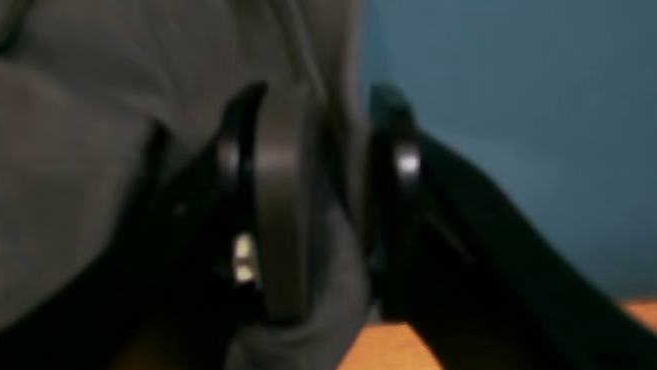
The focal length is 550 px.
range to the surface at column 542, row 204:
146 millimeters
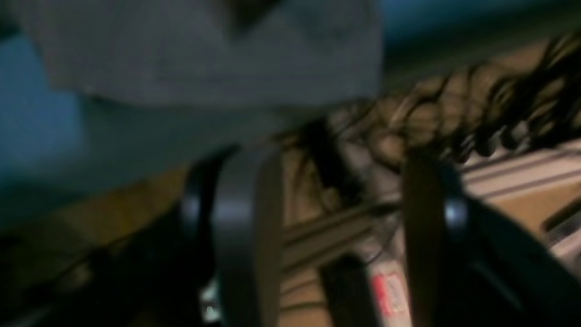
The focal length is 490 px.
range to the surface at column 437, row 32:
126 millimeters
